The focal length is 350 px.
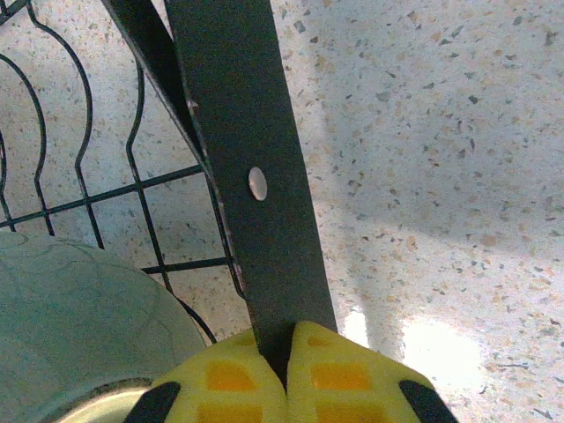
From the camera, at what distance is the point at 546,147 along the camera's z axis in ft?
0.330

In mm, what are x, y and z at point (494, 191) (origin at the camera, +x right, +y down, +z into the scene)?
(67, -7, 109)

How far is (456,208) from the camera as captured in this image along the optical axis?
11.5cm

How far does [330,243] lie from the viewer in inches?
5.38

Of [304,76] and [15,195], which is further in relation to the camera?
[15,195]

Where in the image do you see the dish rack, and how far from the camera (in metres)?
[242,132], 0.080 metres

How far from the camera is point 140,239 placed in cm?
18.3

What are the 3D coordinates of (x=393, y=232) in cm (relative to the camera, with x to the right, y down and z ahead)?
(4.0, 0.6, 12.5)

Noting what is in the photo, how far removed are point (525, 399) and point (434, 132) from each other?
9.7 cm

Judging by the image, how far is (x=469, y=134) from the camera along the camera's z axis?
0.356 ft

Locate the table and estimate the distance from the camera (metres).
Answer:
(441, 132), 0.112 metres

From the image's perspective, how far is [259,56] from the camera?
0.303ft

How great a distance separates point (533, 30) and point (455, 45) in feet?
0.065

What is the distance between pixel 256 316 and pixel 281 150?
47 mm

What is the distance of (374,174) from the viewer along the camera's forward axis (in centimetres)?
12.4

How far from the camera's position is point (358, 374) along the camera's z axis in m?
0.067

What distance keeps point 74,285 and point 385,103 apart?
11.4 cm

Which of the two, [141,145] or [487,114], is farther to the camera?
[141,145]
